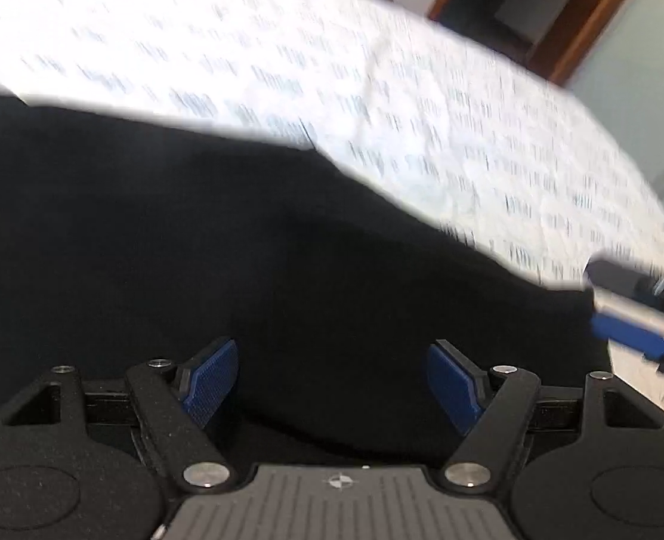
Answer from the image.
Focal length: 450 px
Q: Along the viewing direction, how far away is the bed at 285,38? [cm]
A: 42.4cm
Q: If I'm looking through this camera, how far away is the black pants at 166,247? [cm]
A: 21.9cm
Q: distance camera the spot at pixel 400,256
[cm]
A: 26.5cm
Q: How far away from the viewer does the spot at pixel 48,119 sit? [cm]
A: 21.9cm
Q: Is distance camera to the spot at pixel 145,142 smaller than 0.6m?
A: yes
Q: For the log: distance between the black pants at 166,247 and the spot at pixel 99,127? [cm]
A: 9.4cm
